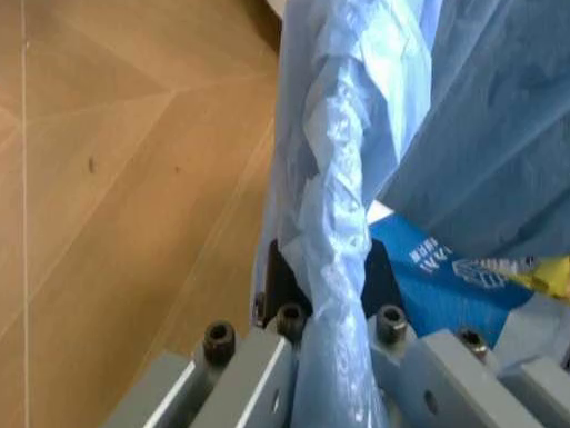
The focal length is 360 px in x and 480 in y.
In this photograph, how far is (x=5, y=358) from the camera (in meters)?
0.389

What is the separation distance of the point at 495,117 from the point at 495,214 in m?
0.047

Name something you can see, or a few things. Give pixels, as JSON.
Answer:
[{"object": "blue bag", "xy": [333, 227]}]

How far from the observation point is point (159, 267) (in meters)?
0.442

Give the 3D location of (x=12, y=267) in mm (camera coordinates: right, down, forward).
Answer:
(-317, 47, 421)

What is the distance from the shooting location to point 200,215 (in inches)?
18.72

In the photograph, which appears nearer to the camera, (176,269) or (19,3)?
(176,269)

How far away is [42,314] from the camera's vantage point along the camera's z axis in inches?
16.04

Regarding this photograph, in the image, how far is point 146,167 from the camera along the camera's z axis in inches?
19.32

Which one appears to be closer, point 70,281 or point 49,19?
point 70,281

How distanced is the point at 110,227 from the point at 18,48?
27.7 cm

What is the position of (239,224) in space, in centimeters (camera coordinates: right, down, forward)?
(-5.9, 1.0, 47.8)

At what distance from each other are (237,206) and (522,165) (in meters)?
0.350

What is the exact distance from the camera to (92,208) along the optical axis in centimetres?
45.9

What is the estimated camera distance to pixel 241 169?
0.509 metres

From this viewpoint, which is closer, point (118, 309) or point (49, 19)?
point (118, 309)

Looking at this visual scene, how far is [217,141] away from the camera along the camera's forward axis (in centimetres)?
52.1

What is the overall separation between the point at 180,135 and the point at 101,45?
0.179m
